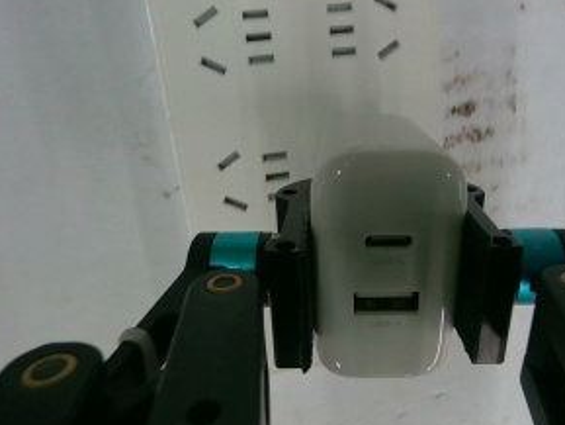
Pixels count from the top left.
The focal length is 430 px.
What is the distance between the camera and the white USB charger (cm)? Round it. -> 9 centimetres
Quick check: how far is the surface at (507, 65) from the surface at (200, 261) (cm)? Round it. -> 14 centimetres
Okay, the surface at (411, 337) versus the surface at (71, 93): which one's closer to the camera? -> the surface at (411, 337)
